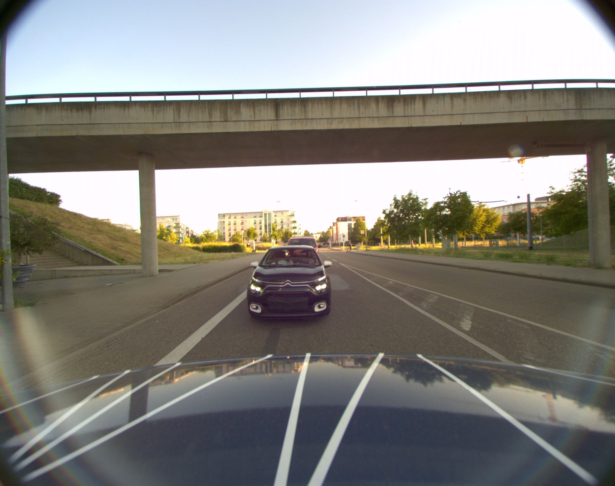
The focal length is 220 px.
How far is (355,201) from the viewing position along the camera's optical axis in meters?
36.6

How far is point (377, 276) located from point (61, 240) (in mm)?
14157

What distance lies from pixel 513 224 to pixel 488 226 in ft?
72.6

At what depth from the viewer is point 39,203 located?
19036 mm

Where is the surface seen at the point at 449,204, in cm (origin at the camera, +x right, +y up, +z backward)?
(1326, 385, -2041)

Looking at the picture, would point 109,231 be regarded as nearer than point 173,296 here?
No

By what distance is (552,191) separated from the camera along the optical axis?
24289 millimetres

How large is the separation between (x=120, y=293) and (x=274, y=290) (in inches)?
251

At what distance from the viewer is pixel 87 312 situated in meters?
5.22

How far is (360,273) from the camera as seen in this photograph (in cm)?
1105

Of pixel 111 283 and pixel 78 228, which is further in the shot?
pixel 78 228

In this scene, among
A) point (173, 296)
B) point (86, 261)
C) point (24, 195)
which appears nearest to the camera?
point (173, 296)

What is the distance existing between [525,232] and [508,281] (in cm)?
2845

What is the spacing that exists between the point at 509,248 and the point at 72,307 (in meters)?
37.2

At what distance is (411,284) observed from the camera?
8.22 meters

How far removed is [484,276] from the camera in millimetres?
9859

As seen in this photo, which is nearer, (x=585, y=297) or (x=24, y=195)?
(x=585, y=297)

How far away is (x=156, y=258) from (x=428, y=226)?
72.9 feet

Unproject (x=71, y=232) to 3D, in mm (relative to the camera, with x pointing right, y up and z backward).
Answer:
(-18149, 1015, -16535)

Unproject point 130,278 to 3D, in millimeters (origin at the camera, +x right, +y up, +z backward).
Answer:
(-8490, -1575, -10299)

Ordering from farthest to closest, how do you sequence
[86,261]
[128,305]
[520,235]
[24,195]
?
[520,235]
[24,195]
[86,261]
[128,305]

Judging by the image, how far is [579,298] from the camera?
5956mm

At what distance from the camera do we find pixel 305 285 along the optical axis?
4.00m
